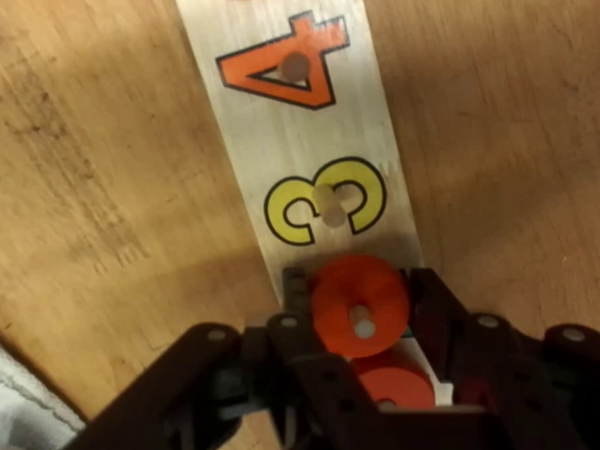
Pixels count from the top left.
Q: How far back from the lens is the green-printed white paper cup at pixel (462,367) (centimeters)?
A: Not in view
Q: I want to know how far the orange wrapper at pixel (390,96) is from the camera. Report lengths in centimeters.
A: Not in frame
Q: From this vantage point, how far off is the spot at (96,389) (centimeters)?
A: 19.6 cm
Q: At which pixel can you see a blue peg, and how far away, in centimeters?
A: Not found
Q: Please tell me the depth of the spot at (49,148) as seen from the camera. Report lengths in centimeters.
A: 16.7 cm
Q: depth check: the board at pixel (309,133) vs the spot at (555,442), which is farther
A: The board at pixel (309,133)
